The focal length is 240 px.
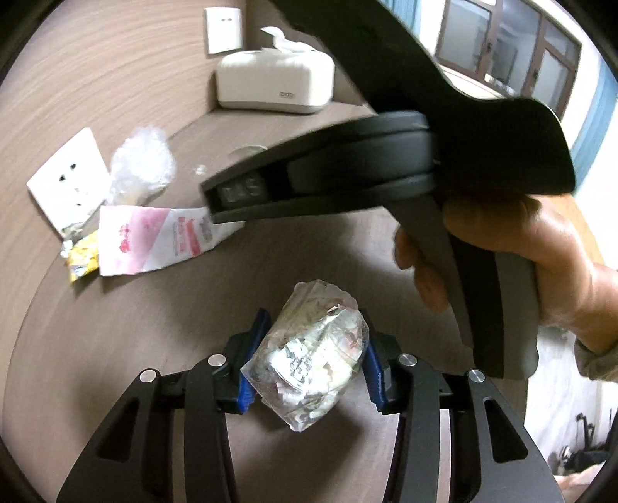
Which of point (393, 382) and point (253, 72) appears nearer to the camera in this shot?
point (393, 382)

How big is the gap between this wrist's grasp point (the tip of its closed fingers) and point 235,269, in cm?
6.5

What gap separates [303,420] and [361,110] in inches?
17.00

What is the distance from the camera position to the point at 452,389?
6.0 centimetres

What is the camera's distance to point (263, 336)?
97 millimetres

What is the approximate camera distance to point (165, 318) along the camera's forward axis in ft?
0.441

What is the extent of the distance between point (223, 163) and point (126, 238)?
13.6 centimetres

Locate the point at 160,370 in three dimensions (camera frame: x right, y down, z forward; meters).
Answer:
(-0.093, 0.071, 0.114)

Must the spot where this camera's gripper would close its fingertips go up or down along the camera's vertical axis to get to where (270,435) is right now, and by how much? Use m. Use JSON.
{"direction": "down", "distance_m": 0.062}

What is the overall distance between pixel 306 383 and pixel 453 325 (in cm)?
12.6

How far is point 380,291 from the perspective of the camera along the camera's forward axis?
0.157 m

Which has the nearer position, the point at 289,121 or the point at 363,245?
the point at 363,245

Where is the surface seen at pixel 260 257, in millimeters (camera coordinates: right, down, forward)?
(-35, 0, 167)

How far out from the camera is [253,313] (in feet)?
0.468

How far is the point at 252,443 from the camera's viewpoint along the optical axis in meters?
0.097

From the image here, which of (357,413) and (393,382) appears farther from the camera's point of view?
(357,413)

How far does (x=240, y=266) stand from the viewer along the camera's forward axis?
16.2cm

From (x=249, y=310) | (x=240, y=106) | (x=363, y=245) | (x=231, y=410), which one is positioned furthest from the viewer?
(x=240, y=106)

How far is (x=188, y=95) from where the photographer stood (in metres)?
0.256

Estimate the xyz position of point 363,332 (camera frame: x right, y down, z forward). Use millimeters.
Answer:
(22, 31, 93)

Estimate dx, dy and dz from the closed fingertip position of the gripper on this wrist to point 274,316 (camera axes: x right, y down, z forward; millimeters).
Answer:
(-21, 2, 12)

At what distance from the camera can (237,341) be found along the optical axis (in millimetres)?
89

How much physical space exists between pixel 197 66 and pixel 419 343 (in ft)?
1.402

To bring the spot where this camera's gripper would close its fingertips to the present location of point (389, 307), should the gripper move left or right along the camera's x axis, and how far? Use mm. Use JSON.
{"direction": "right", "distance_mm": 54}

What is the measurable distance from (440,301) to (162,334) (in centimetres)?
16.0

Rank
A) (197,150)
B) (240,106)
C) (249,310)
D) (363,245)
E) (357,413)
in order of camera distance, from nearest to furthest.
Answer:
(357,413) → (249,310) → (363,245) → (197,150) → (240,106)

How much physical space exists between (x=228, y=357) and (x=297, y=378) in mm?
26
